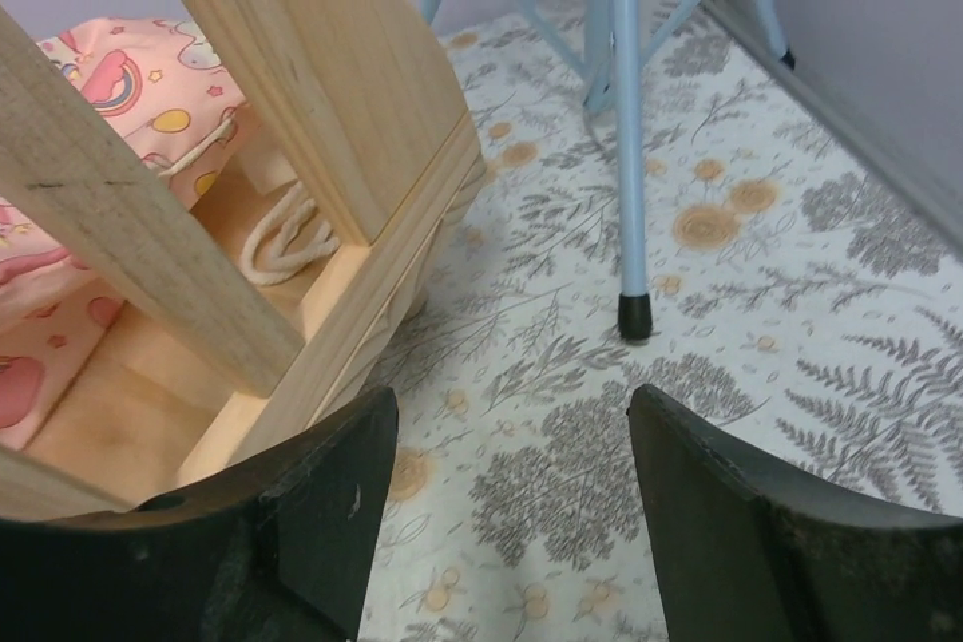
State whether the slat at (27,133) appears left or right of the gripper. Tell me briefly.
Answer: Left, as far as I can tell.
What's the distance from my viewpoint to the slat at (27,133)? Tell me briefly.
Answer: Roughly 12.4 cm.
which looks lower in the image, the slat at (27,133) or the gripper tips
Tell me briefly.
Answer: In the image, the gripper tips appear lower than the slat at (27,133).
